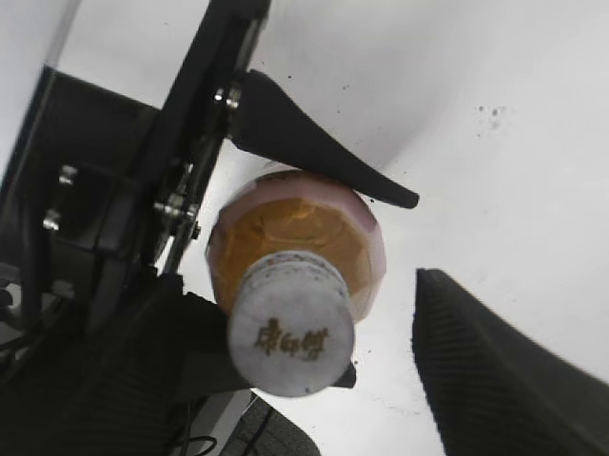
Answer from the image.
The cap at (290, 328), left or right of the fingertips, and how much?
0.003 m to the left
